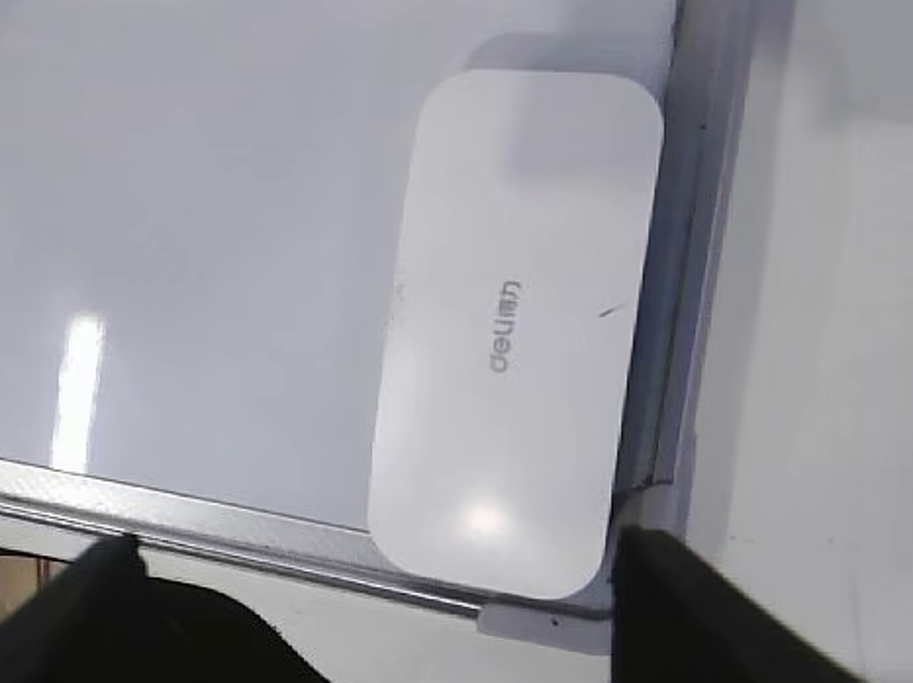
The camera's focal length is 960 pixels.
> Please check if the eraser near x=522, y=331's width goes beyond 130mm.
no
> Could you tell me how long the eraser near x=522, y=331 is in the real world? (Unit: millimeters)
131mm
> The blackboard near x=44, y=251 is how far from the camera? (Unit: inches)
12.2in
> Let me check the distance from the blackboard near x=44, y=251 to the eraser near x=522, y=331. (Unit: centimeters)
16.3cm
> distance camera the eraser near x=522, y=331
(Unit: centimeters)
23.5cm
